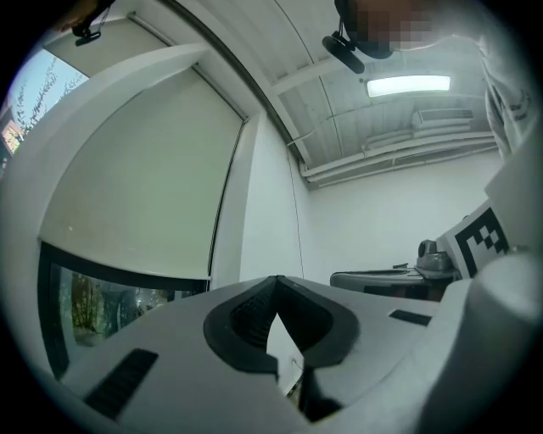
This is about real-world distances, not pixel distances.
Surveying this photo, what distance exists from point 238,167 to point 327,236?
149.1 cm

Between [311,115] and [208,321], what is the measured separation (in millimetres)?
1871

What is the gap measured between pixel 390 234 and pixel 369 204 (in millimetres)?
510

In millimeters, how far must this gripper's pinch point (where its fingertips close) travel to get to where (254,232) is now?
546

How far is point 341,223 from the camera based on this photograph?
1.704 metres

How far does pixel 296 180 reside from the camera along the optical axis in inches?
61.74

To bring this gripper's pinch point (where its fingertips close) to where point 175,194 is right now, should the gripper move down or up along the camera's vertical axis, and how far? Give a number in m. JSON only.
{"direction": "up", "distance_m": 0.148}

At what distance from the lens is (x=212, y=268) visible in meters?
0.593

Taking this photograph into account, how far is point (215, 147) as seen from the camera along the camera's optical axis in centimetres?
75.3

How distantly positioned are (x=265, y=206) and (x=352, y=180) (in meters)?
1.774

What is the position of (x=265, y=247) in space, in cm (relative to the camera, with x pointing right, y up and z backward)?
(-4.0, -17.8, -70.1)

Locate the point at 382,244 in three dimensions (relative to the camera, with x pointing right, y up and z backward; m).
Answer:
(1.413, -0.379, -1.345)

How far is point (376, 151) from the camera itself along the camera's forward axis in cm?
129.1

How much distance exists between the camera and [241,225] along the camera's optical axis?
1.967ft

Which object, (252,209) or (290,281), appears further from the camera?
(252,209)

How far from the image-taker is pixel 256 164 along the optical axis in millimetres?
793

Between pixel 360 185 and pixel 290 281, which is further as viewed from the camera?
pixel 360 185

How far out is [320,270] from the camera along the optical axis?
1606mm

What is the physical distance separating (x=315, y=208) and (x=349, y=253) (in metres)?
0.822

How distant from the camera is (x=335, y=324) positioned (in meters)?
0.044

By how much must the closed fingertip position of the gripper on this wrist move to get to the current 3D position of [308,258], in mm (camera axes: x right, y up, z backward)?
(369, -407, -1199)

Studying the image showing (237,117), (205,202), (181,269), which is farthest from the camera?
(237,117)

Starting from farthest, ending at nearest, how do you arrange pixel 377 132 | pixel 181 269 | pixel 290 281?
pixel 377 132, pixel 181 269, pixel 290 281

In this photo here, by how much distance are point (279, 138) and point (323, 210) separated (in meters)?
1.204

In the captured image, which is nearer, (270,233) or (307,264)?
(270,233)

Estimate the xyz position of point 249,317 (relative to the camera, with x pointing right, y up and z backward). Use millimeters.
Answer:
(-15, -65, -67)

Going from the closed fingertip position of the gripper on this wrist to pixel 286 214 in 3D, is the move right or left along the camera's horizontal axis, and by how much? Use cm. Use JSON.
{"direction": "right", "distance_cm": 10.0}
